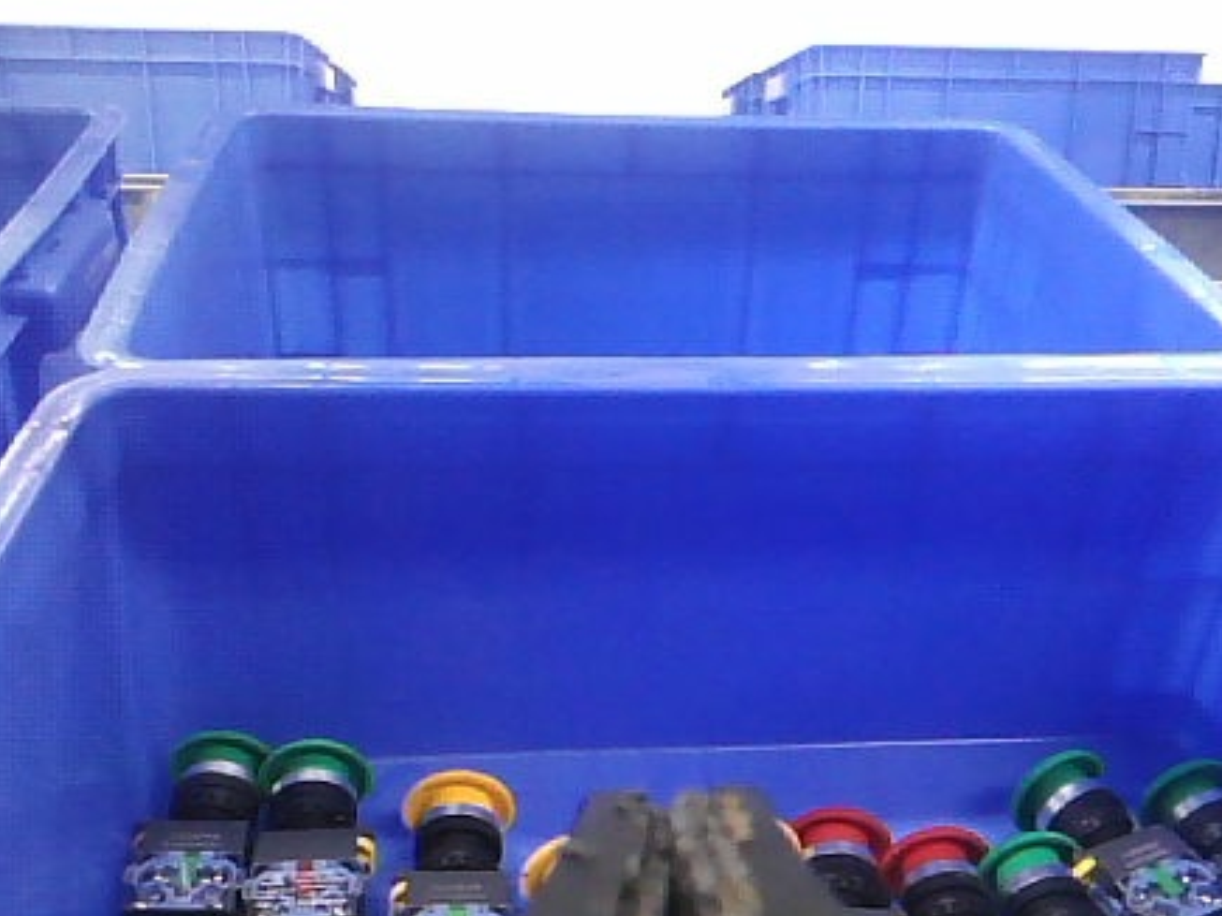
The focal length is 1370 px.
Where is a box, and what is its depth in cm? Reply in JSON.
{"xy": [341, 234], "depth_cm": 73.9}
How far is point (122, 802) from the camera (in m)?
0.44
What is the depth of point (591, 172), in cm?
74.1
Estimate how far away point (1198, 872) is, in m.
0.46
